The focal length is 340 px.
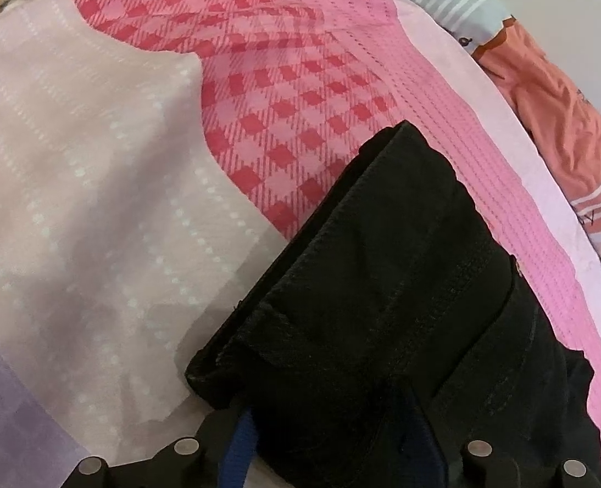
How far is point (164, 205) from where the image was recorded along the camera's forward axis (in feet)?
0.462

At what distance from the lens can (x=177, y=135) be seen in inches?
5.46

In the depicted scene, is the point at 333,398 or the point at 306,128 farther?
the point at 306,128

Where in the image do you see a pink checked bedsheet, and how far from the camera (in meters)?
(275,88), 0.201 meters

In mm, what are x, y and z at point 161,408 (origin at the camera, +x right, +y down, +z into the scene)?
(-55, 60, 110)

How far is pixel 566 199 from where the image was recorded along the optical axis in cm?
41.2

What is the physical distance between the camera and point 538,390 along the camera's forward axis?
0.171 meters

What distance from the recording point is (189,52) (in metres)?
0.138

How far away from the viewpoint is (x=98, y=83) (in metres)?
0.143

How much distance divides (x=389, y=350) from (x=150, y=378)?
0.092 metres

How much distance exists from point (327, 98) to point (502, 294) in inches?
6.50

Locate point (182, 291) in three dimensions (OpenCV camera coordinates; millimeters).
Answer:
(-49, 19, 133)

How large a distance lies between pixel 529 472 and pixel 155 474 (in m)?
0.091

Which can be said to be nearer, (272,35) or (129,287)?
(129,287)

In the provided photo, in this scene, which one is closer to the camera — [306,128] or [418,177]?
[418,177]

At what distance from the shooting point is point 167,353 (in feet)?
0.396

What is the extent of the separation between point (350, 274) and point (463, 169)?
21.0 cm

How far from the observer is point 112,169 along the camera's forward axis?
0.108 m
